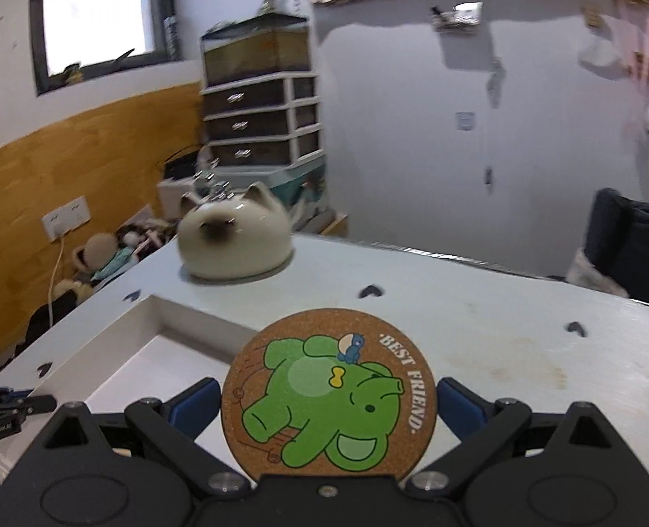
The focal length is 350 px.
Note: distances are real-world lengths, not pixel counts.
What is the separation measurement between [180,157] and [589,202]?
1396mm

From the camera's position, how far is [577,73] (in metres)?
0.643

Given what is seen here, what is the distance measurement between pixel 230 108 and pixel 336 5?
0.474 m

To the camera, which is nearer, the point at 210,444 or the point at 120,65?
the point at 210,444

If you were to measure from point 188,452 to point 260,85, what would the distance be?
1.035 m

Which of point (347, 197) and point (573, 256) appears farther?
point (347, 197)

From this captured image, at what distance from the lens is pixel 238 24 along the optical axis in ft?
2.807

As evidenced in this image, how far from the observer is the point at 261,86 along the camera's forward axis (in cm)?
91.3

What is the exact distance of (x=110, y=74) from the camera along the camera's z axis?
96.4 centimetres

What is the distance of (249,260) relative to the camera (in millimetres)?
465

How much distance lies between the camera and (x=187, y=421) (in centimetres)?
9.6

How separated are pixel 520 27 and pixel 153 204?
1344 millimetres

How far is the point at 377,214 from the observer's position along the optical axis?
118.4 cm

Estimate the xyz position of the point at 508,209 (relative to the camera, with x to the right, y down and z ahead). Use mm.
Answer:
(550, -172, 939)

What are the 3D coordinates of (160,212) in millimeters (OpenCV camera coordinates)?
(-629, -208, 1229)

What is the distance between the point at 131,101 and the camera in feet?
3.334

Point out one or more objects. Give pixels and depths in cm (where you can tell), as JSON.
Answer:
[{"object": "tabletop", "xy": [510, 340], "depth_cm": 32.2}, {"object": "coaster", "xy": [329, 394]}]
